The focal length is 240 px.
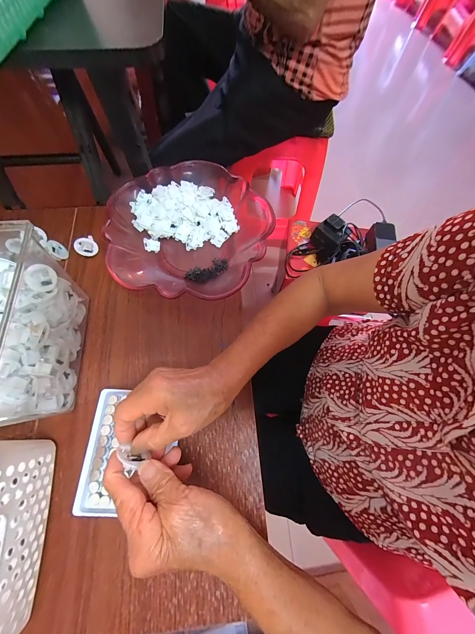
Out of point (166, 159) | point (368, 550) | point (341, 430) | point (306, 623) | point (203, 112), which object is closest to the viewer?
point (306, 623)

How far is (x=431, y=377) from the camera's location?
0.226 m

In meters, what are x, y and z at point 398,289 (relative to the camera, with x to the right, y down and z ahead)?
(0.161, -0.028, 0.237)

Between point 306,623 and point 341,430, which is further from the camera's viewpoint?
point 341,430

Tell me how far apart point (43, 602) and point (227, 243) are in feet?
1.620

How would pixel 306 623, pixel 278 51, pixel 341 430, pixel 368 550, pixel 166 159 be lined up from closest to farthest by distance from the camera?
pixel 306 623, pixel 341 430, pixel 368 550, pixel 278 51, pixel 166 159

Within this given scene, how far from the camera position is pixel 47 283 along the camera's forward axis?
0.293 m

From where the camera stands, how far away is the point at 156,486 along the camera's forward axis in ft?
0.658

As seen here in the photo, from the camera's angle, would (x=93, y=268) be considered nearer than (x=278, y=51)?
Yes

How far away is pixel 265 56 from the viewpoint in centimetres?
49.7

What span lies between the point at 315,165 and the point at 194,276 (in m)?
0.629

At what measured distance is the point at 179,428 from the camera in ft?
0.695

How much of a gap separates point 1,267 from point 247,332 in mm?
298

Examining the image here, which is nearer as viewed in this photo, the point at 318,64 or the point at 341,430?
the point at 341,430

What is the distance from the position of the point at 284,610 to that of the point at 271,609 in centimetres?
1.1

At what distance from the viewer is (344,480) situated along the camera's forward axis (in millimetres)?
319

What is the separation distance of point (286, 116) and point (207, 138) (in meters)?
0.192

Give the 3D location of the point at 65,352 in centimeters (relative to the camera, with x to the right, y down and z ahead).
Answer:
(-22.5, 4.7, 31.1)

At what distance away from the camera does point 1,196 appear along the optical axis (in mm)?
443

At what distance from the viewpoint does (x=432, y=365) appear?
0.226 m

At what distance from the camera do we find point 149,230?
0.397m

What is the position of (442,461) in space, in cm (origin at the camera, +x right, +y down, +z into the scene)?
(18.0, 12.6, 20.8)

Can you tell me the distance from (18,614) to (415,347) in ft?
1.520
